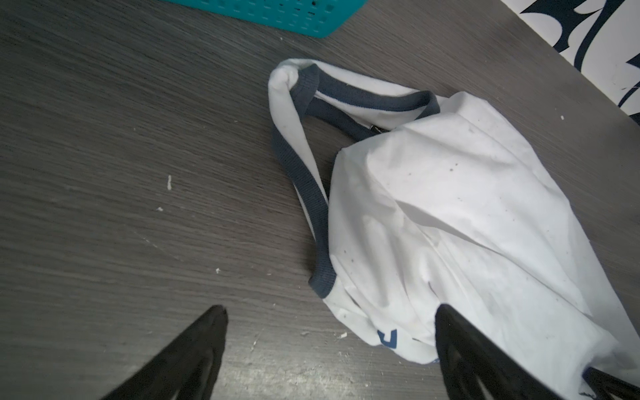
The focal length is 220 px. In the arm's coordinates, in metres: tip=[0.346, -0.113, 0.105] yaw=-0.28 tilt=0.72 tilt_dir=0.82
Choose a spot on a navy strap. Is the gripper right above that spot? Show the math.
Navy strap: pixel (314, 81)
Going straight down, the gripper lands at: (280, 280)
Offset right in the picture ≈ 0.018 m
Offset up in the picture ≈ 0.148 m
Picture right, in the arm's axes = (cos(yaw), sin(yaw)) = (cos(-0.28), sin(-0.28)) = (0.961, -0.276)
Picture up, in the arm's axes = (-sin(yaw), cos(yaw)) = (0.276, 0.961)
Move = offset right * picture right + offset up * picture up = 0.018 * (0.961, -0.276) + 0.148 * (0.276, 0.961) = (0.058, 0.137) m
Target = tip + move = (0.346, -0.113) + (0.058, 0.137) = (0.404, 0.024) m
Distance to move = sqrt(0.058^2 + 0.137^2) = 0.149 m
Lined up (within 0.02 m)? 0.149 >= 0.02, so no
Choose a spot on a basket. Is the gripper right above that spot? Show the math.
Basket: pixel (307, 17)
Going straight down, the gripper lands at: (280, 280)
Offset right in the picture ≈ 0.009 m
Offset up in the picture ≈ 0.195 m
Picture right, in the arm's axes = (cos(yaw), sin(yaw)) = (cos(-0.28), sin(-0.28)) = (0.961, -0.276)
Picture up, in the arm's axes = (-sin(yaw), cos(yaw)) = (0.276, 0.961)
Move = offset right * picture right + offset up * picture up = 0.009 * (0.961, -0.276) + 0.195 * (0.276, 0.961) = (0.062, 0.185) m
Target = tip + move = (0.346, -0.113) + (0.062, 0.185) = (0.408, 0.072) m
Distance to move = sqrt(0.062^2 + 0.185^2) = 0.195 m
Lined up (within 0.02 m)? 0.195 >= 0.02, so no
